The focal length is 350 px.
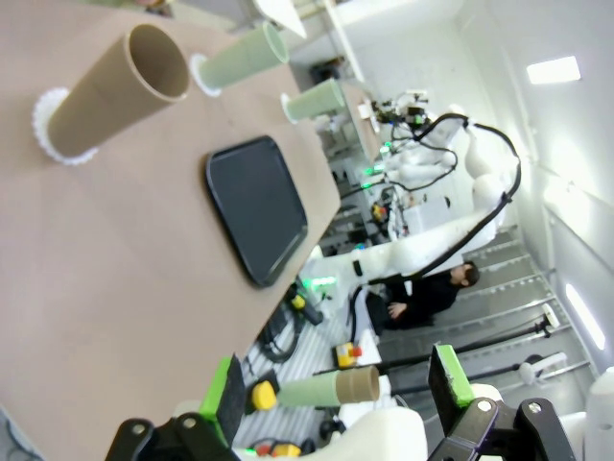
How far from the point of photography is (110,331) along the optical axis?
329 mm

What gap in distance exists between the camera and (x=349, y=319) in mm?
1405

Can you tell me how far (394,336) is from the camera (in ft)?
14.172

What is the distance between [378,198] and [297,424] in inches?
82.89

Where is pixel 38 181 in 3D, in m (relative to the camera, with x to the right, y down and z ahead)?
(-0.274, -0.056, 0.281)

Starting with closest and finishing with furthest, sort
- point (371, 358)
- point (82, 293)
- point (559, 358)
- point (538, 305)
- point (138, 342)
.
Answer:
point (82, 293)
point (138, 342)
point (371, 358)
point (559, 358)
point (538, 305)

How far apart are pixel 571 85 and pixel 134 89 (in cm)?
351.5

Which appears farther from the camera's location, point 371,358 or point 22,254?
point 371,358

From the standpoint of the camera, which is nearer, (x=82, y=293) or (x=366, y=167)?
(x=82, y=293)

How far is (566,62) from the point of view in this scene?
2.032 m

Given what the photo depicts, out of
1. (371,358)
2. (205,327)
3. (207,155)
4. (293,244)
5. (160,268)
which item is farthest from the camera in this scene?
(371,358)

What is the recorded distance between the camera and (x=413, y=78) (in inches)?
192.82

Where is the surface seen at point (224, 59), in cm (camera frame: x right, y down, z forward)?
(-15.4, -33.2, 58.6)

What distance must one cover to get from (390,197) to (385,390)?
6.098 feet

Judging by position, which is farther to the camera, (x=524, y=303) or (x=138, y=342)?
(x=524, y=303)

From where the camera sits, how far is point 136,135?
1.418ft

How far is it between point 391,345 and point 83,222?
4341 mm

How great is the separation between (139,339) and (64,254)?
0.132 meters

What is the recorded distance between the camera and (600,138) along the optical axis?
7.046ft

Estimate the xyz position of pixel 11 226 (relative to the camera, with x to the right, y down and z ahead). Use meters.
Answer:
(-0.277, -0.010, 0.244)

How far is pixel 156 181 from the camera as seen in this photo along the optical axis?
1.493 feet

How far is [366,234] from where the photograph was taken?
2739 mm

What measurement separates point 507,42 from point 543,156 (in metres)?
1.435
